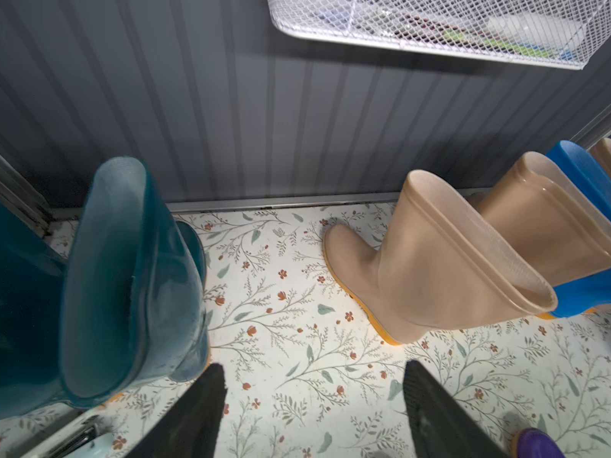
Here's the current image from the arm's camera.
the depth at the surface at (530, 435) (m)? Return JSON. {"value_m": 0.372}
the depth at the surface at (50, 166) (m)? Return JSON. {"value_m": 0.438}
the depth at the surface at (376, 63) (m)? Return JSON. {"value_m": 0.394}
the depth at the surface at (322, 275) (m)? Return JSON. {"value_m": 0.495}
the depth at the surface at (57, 208) (m)? Return JSON. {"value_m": 0.503}
the depth at the surface at (518, 151) (m)? Return JSON. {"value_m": 0.629}
